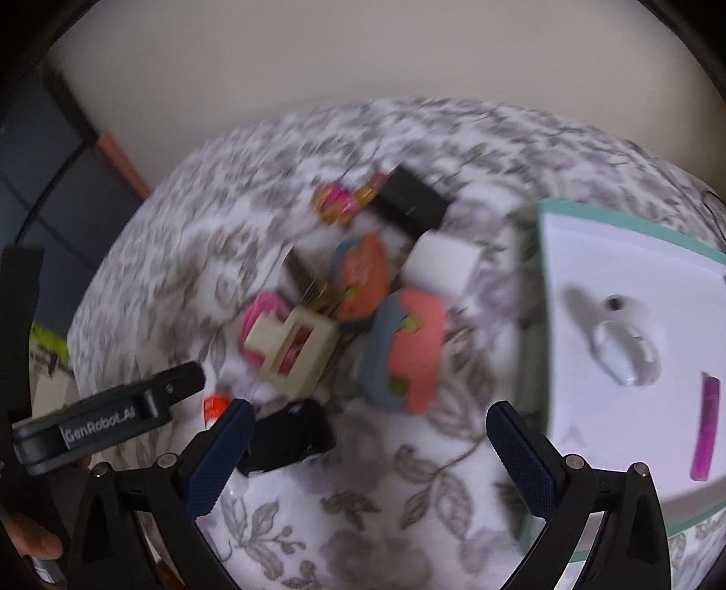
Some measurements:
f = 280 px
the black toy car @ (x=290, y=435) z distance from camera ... 136 mm.
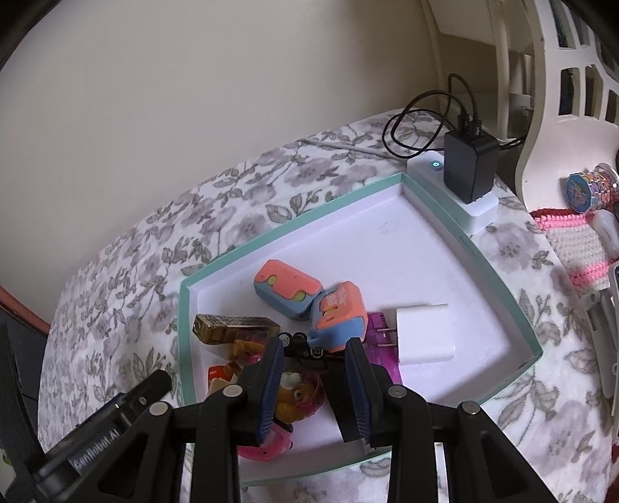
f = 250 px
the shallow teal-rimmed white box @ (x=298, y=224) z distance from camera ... 268 mm.
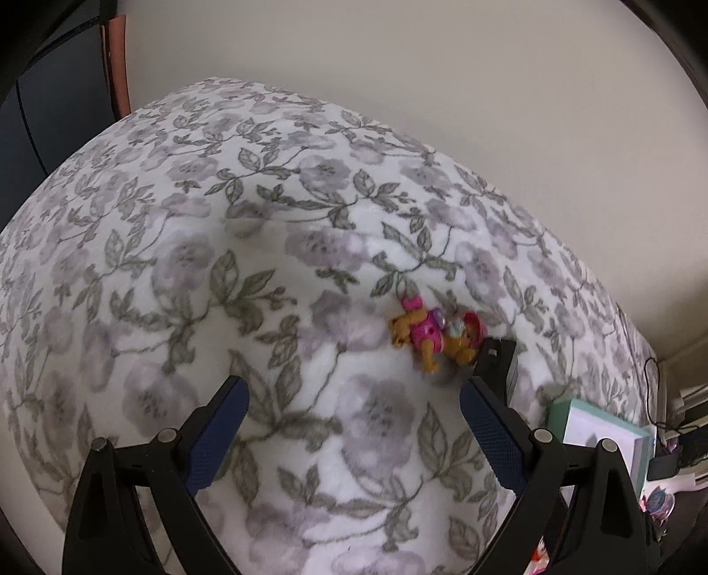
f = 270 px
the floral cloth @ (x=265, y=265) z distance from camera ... 217 mm.
